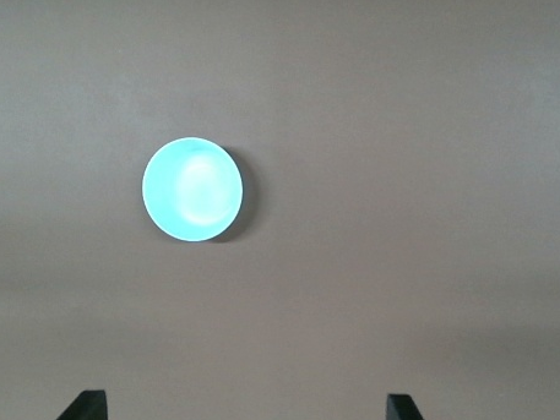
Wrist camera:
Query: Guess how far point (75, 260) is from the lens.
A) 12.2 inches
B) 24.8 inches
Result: B
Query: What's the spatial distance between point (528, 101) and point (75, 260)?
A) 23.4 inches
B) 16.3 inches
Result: A
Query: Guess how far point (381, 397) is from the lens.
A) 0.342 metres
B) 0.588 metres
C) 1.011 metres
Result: B
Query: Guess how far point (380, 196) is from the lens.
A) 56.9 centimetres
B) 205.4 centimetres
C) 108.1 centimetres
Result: A
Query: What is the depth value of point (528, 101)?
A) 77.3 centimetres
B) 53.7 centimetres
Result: B
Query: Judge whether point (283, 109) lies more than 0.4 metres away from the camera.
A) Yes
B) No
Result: A
